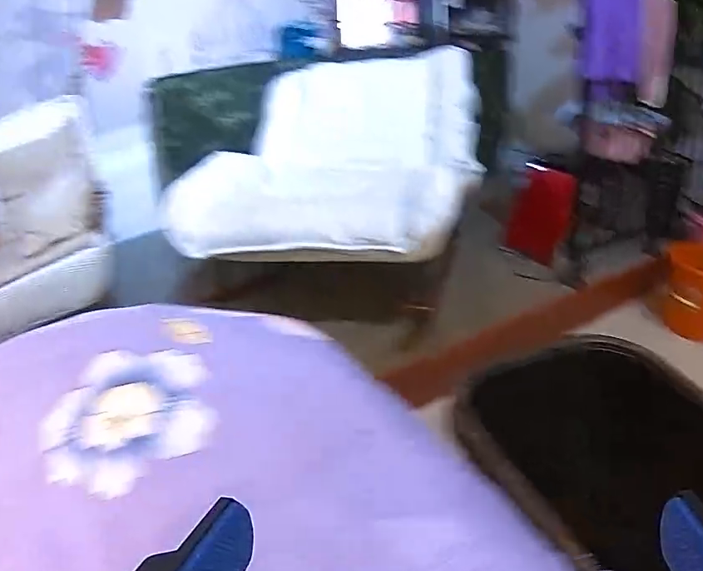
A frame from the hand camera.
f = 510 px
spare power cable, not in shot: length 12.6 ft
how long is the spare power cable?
The spare power cable is 12.6 ft long.
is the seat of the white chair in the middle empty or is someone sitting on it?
The white chair's seat is empty.
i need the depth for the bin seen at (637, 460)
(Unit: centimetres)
41.7 centimeters
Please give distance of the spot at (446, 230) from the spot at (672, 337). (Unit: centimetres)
91.5 centimeters
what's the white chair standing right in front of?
It's in front of a dark green panel-like thing.
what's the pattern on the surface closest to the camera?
It has a large white and blue flower with a pale yellow centre.
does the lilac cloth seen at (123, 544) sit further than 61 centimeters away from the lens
no
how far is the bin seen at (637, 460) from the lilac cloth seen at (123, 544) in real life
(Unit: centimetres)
44.7 centimeters
